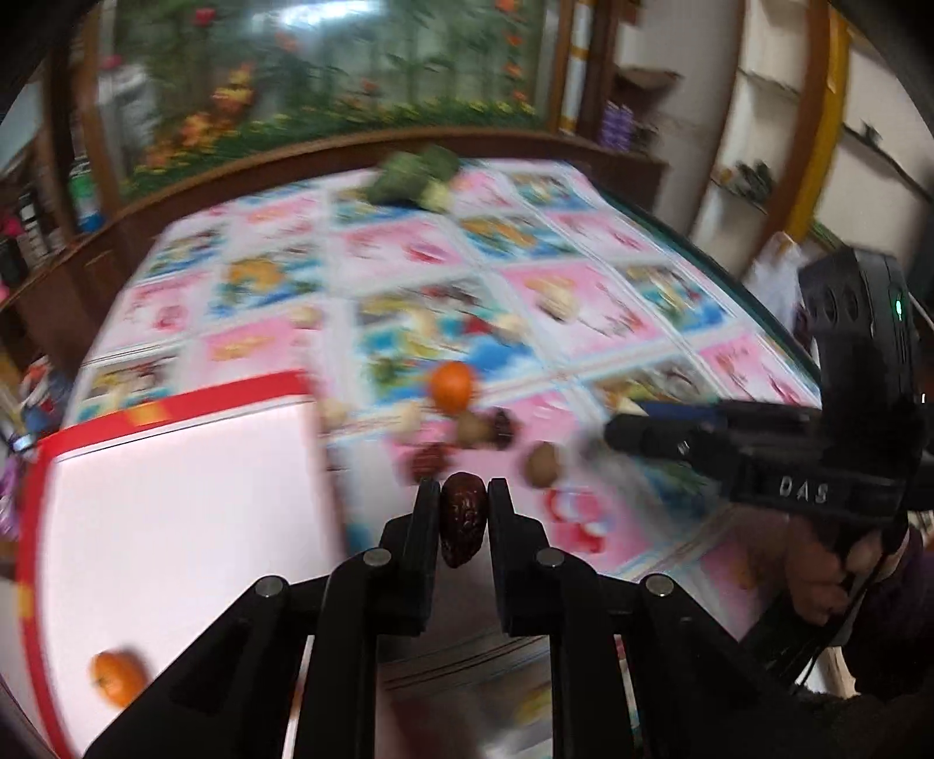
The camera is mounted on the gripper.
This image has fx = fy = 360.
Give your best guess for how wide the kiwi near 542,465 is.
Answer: 2.1 centimetres
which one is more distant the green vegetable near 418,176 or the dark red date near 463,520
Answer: The green vegetable
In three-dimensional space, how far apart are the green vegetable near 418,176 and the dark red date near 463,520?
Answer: 44.5 centimetres
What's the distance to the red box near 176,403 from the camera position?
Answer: 18.0 centimetres
